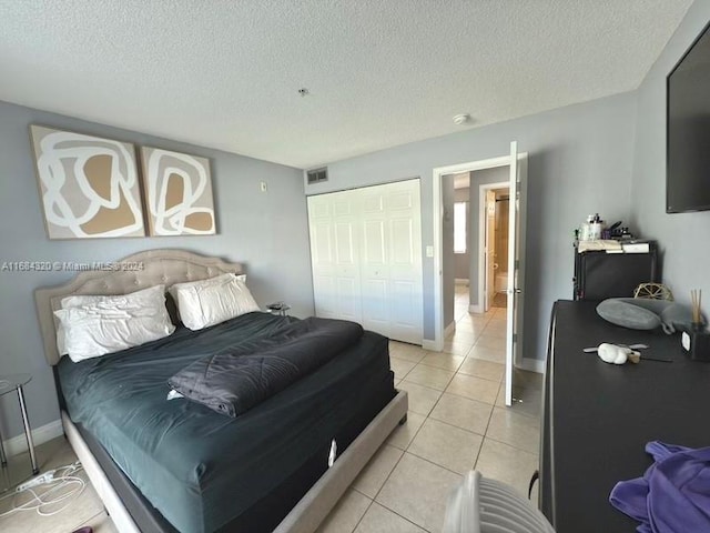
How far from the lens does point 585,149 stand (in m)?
2.47

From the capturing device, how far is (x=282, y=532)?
3.96 feet

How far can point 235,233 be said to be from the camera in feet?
11.2

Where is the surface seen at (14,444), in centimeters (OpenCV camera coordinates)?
(-239, 125, 203)

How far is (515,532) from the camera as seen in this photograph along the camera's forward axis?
34cm

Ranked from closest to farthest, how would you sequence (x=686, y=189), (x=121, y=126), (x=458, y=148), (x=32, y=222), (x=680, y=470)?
(x=680, y=470)
(x=686, y=189)
(x=32, y=222)
(x=121, y=126)
(x=458, y=148)

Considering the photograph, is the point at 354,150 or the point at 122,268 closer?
the point at 122,268

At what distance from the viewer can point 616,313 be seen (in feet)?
4.73

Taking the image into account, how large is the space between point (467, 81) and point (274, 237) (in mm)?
2780

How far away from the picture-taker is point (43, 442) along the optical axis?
7.02 feet

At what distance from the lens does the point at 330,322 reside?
85.1 inches

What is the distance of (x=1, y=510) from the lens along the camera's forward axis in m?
1.63

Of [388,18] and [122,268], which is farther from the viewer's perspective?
[122,268]

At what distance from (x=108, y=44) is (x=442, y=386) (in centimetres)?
328

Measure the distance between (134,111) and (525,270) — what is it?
3.62 metres

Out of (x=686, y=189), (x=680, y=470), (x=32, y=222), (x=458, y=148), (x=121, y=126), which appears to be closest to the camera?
(x=680, y=470)

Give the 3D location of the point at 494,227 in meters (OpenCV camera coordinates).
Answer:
(2.71, -0.77, 5.63)

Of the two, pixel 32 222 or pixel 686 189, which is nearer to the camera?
pixel 686 189

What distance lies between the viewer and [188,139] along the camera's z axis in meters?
2.86

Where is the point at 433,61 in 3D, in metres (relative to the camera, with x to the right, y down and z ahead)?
(0.48, -1.25, 1.77)

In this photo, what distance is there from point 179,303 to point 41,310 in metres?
0.86

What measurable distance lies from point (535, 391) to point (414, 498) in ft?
5.15

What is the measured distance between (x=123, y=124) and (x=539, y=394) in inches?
166
